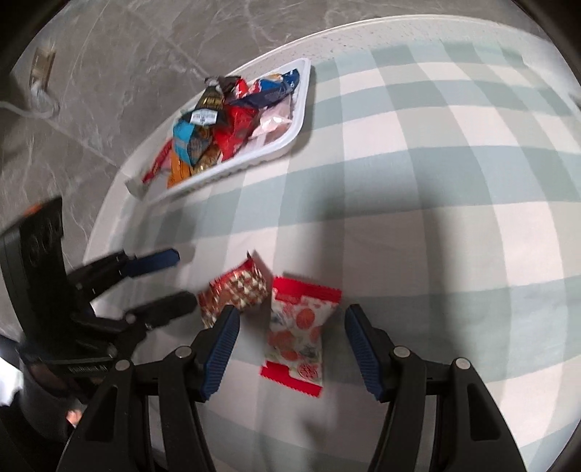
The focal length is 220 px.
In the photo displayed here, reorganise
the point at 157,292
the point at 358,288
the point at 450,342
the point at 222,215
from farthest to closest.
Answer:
1. the point at 157,292
2. the point at 222,215
3. the point at 358,288
4. the point at 450,342

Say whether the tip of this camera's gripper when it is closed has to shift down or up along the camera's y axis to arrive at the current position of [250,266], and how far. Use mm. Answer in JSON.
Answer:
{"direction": "up", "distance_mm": 24}

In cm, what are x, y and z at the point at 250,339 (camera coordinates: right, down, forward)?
(-3.1, 6.8, 15.8)

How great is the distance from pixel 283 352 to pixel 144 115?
52.5 centimetres

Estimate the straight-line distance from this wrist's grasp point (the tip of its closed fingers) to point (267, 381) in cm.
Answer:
6.2

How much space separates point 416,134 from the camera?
0.14m

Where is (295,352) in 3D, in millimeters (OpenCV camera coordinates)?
(3, 63, 127)

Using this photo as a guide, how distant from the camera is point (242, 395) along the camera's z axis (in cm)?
14.4

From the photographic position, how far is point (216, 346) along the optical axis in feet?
0.27

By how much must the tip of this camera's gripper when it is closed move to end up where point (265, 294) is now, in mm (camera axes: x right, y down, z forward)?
(-19, -5, 24)

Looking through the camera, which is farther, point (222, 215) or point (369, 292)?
point (222, 215)

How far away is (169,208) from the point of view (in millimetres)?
298

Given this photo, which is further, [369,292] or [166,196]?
[166,196]

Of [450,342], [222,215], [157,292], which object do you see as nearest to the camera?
[450,342]

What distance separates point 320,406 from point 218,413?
0.10m

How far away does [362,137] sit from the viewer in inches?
6.57

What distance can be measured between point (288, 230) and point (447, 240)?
0.12 m

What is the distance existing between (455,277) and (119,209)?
29.01 inches

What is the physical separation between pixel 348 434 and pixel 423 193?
0.543ft

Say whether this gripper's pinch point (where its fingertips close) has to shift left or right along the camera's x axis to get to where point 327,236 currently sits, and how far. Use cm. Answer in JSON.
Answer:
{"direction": "right", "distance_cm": 2.4}

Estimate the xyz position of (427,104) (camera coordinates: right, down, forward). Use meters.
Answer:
(0.127, -0.136, 0.144)

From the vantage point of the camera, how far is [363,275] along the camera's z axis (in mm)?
133

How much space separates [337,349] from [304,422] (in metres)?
0.06

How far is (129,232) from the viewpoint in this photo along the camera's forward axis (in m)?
0.38

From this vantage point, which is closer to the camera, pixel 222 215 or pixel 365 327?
pixel 365 327

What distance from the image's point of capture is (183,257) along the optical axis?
0.24 meters

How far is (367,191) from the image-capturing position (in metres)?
0.15
